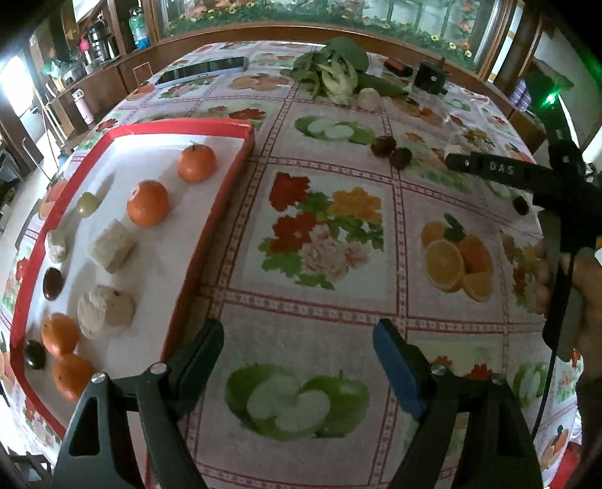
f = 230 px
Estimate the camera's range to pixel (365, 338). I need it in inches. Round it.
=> 5
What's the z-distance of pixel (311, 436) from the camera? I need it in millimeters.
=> 109
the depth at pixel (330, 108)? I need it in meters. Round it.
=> 0.23
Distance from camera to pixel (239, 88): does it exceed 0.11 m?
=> Yes.
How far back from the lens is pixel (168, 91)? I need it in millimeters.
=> 259
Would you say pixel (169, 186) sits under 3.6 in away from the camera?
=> No.
